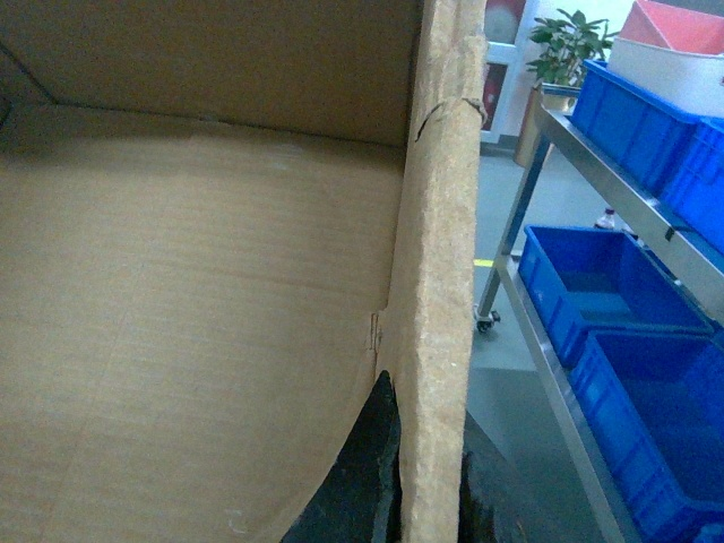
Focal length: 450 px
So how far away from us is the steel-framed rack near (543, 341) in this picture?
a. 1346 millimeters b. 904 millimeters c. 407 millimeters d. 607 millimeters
a. 1346 millimeters

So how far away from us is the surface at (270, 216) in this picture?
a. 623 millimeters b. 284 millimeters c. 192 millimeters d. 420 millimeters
b. 284 millimeters

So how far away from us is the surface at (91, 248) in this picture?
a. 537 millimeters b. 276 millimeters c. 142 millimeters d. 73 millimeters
b. 276 millimeters

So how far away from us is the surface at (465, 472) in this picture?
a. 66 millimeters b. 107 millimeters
a. 66 millimeters

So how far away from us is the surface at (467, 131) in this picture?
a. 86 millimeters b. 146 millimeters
a. 86 millimeters

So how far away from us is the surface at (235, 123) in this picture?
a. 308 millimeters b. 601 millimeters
a. 308 millimeters

